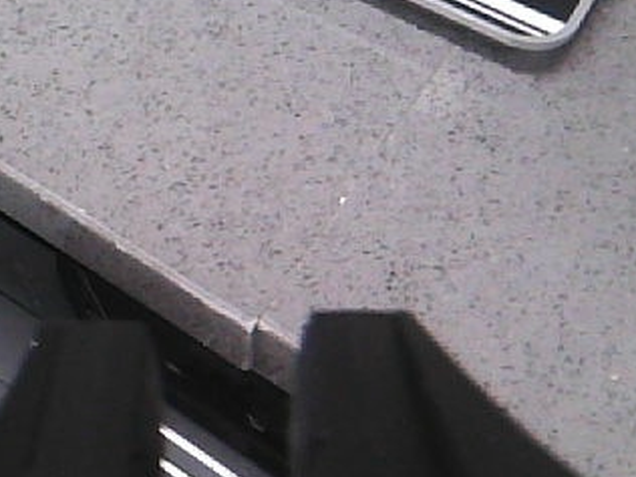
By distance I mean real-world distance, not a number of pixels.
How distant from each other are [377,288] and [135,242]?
0.086 meters

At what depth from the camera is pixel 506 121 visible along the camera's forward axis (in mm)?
393

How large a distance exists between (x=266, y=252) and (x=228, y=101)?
6.7cm

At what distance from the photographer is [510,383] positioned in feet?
1.121

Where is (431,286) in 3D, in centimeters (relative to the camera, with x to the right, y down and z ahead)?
(3.9, 1.6, 35.5)

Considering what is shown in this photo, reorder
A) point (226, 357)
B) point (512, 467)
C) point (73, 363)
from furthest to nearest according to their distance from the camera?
point (226, 357)
point (73, 363)
point (512, 467)

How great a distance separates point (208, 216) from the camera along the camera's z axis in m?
0.358

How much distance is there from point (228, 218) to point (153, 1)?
0.109 m

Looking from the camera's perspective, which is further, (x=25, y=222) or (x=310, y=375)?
(x=25, y=222)

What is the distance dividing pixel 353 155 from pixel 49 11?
0.463 ft

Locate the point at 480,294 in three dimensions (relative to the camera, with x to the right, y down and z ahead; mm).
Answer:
(55, 19, 356)

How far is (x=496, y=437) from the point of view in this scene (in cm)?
9.5

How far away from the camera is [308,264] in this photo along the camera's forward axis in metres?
0.354

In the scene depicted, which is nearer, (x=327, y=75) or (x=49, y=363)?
(x=49, y=363)

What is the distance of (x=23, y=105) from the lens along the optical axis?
373 mm

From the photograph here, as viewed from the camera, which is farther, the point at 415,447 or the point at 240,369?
the point at 240,369

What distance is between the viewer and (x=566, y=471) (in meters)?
0.091

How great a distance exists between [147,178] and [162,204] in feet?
0.041

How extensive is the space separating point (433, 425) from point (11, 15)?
34.3cm

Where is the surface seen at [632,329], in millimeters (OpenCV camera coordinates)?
(105, 29, 356)

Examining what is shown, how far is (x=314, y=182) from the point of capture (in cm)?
37.0

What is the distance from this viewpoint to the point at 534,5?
0.394m

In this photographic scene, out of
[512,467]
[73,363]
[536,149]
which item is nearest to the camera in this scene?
[512,467]
